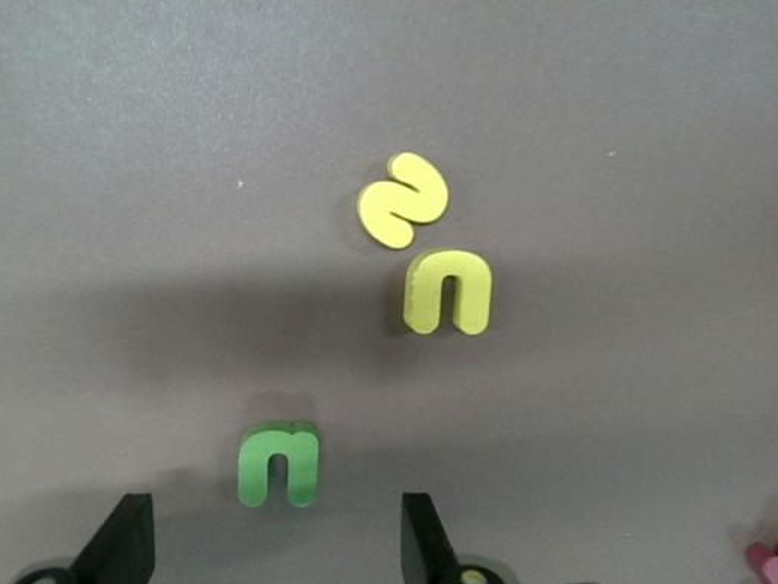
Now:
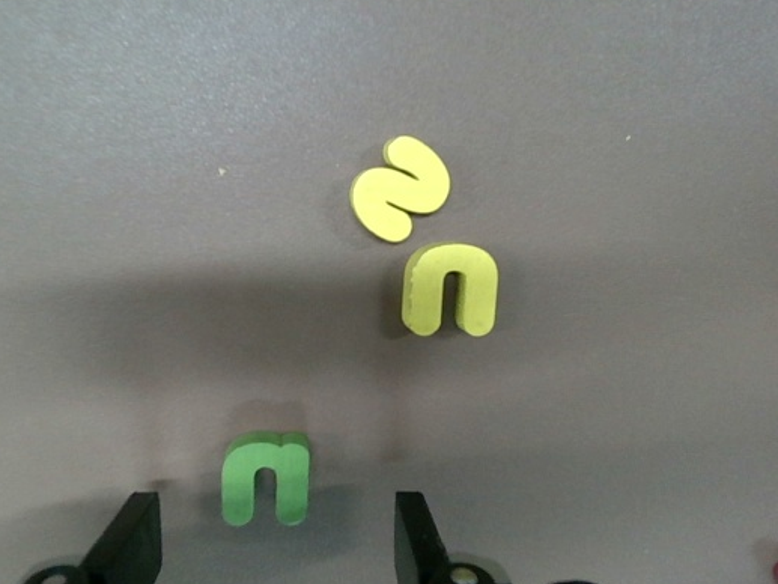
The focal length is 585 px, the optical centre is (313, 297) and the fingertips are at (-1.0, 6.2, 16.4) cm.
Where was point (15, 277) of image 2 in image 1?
[52, 279]
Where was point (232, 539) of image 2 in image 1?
[247, 519]
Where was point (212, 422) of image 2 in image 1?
[229, 412]
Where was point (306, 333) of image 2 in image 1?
[316, 331]
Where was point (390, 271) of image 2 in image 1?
[393, 275]
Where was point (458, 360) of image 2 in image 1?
[455, 356]
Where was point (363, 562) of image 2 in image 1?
[367, 542]
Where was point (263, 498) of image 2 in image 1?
[276, 482]
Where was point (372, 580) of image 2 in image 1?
[375, 559]
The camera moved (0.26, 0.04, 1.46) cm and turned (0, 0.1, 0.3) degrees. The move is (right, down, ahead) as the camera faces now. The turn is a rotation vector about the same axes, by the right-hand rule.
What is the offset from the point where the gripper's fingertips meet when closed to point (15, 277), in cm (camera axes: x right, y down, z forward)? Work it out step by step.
In image 1: (52, 279)
Lens distortion: small
Without the rotation = (52, 279) rotated by (0, -0.1, -0.3) degrees = (51, 280)
Parallax in x = 51 − 15 = 36 px
Pixels from centre = 51 − 313 = -262 px
Depth = (focal length × move right − pixels from centre × move ahead) ÷ parallax = (585 × 0.26 − (-262) × 1.46) ÷ 36 = (152.1 − (-382.52)) ÷ 36 = 534.62 ÷ 36 = 14.9 cm
Right of the camera = (x − centre x) × depth ÷ focal length = (15 − 313) × 14.9 ÷ 585 = -7.6 cm
Down from the camera = (y − centre y) × depth ÷ focal length = (277 − 297) × 14.9 ÷ 585 = -0.5 cm
Offset = (right, down, depth) − fingertips = (-7.6, -0.5, 14.9) − (-1.0, 6.2, 16.4) = (-6.6, -6.7, -1.5) cm
If I closed now, would that point be between the fingertips? no
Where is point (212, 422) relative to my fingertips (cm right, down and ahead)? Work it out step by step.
In image 1: (229, 412)
Lens distortion: small
Without the rotation = (229, 412) rotated by (0, -0.1, -0.3) degrees = (229, 412)
Parallax in x = 229 − 212 = 17 px
Pixels from centre = 229 − 313 = -84 px
Depth = (focal length × move right − pixels from centre × move ahead) ÷ parallax = (585 × 0.26 − (-84) × 1.46) ÷ 17 = (152.1 − (-122.64)) ÷ 17 = 274.74 ÷ 17 = 16.2 cm
Right of the camera = (x − centre x) × depth ÷ focal length = (212 − 313) × 16.2 ÷ 585 = -2.8 cm
Down from the camera = (y − centre y) × depth ÷ focal length = (422 − 297) × 16.2 ÷ 585 = 3.5 cm
Offset = (right, down, depth) − fingertips = (-2.8, 3.5, 16.2) − (-1.0, 6.2, 16.4) = (-1.8, -2.7, -0.2) cm
If I closed now, would that point be between the fingertips? no
